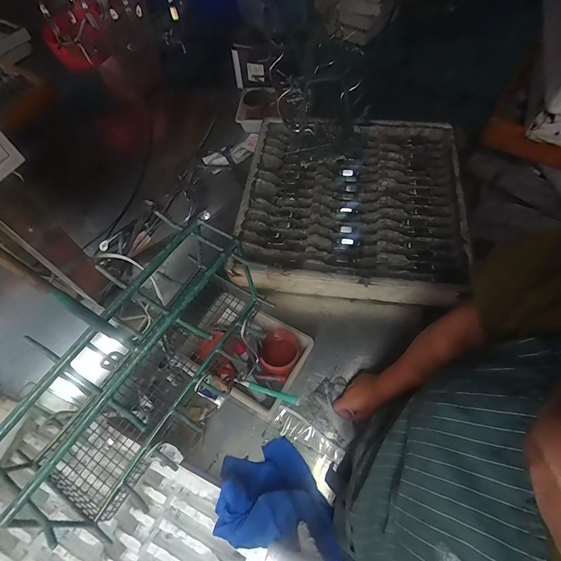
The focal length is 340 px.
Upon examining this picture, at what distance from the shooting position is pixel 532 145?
0.817m

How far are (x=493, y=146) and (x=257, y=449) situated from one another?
921 mm

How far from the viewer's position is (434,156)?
920mm

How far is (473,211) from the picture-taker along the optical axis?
1.149 metres

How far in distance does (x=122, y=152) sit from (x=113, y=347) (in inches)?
27.93

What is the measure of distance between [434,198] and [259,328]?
0.543 m

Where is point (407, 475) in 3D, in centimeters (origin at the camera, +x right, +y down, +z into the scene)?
(11.5, 17.6, 30.5)

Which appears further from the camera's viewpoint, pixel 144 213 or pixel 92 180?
pixel 92 180

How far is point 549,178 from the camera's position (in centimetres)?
94.6

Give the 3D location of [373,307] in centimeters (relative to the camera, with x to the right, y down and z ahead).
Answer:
(21.7, 6.3, 78.7)

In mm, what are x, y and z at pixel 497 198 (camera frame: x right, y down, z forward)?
(692, -262, 1081)

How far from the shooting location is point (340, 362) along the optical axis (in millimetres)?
727

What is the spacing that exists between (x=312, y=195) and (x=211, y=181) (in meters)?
0.325

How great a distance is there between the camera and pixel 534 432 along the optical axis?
0.736 ft

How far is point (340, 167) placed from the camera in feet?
3.037

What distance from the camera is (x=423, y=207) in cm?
84.1

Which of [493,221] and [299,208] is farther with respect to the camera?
[493,221]

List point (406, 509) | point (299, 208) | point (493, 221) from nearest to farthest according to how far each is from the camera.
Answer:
point (406, 509) → point (299, 208) → point (493, 221)

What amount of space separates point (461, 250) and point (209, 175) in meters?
0.712

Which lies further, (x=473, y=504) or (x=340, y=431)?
(x=340, y=431)

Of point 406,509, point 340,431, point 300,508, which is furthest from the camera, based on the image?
point 340,431

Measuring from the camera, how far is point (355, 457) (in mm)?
440

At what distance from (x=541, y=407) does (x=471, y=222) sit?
3.617 ft
